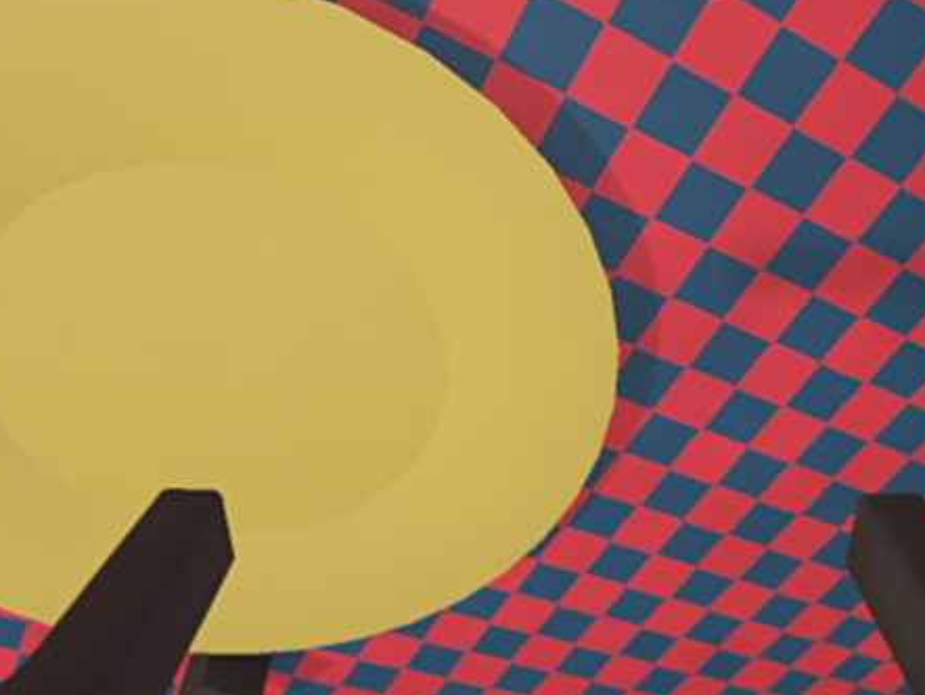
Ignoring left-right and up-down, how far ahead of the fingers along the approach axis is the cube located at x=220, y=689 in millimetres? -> 106 millimetres
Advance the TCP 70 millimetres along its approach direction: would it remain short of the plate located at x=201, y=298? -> yep
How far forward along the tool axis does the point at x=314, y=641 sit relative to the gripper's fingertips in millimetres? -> 117 millimetres
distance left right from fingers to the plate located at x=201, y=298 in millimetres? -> left: 101 millimetres
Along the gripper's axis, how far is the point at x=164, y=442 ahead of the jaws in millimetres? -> 113 millimetres
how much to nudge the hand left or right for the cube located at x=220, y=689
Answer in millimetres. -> left: 120 millimetres
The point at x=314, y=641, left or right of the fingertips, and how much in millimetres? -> left: 85 millimetres
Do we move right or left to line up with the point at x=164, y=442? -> left
